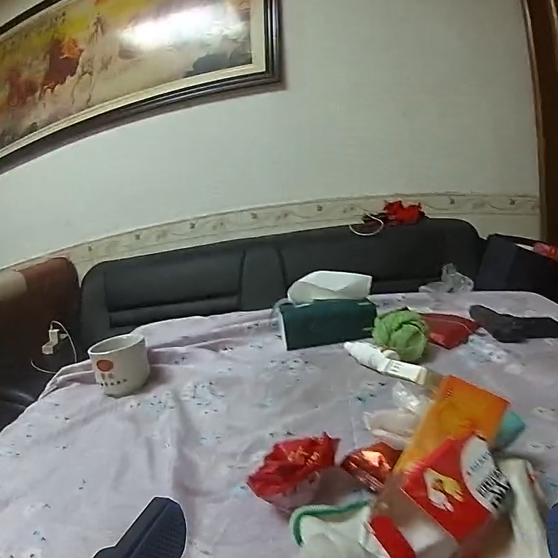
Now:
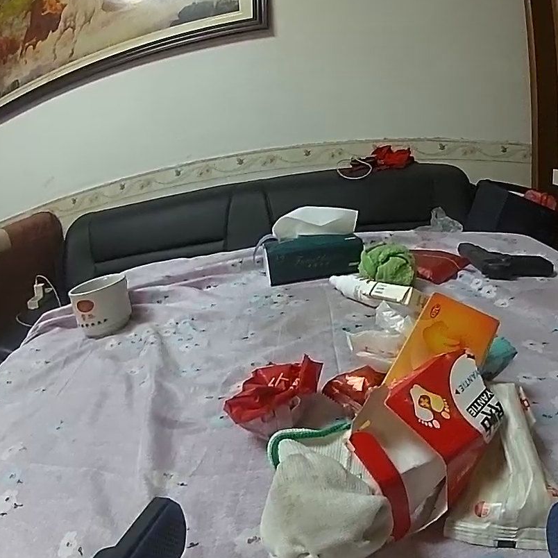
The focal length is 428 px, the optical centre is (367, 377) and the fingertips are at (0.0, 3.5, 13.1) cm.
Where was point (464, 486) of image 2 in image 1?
out of view
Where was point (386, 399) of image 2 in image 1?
[402, 484]
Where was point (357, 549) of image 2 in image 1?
out of view
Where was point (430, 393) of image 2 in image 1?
[443, 476]
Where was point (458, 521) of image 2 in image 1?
out of view
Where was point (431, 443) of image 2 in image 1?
[444, 525]
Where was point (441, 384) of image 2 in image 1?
[454, 467]
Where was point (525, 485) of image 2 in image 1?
[530, 557]
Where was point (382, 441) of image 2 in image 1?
[398, 522]
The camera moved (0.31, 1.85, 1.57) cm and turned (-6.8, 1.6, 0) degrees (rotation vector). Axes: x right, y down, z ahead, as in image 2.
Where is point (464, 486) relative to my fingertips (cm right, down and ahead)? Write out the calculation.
Match in image 1: out of view, so can't triangulate
Depth ~ 21.6 cm
Right of the camera ~ 5.1 cm
Down from the camera ~ 5.7 cm
From the fingertips = (right, down, depth) - fingertips = (5.1, 5.7, 21.6) - (0.0, 3.5, 13.1) = (5.1, 2.2, 8.5) cm
If I closed now, would that point be between the fingertips? no
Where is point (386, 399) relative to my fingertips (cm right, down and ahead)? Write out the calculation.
Match in image 1: (402, 484)
Lens distortion: too large to triangulate
Depth ~ 20.1 cm
Right of the camera = (x - centre x) * depth / focal length = (386 - 367) * 20.1 / 428 = 0.9 cm
Down from the camera = (y - centre y) * depth / focal length = (399 - 377) * 20.1 / 428 = 1.0 cm
From the fingertips = (right, down, depth) - fingertips = (0.9, 1.0, 20.1) - (0.0, 3.5, 13.1) = (0.9, -2.5, 7.0) cm
If I closed now, would that point be between the fingertips? no
